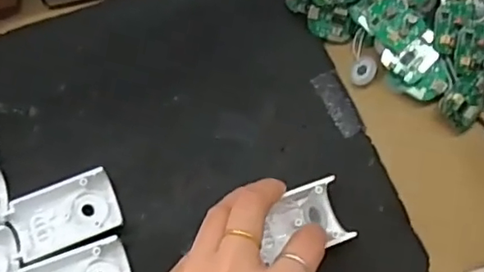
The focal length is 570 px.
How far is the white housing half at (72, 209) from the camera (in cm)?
31.8
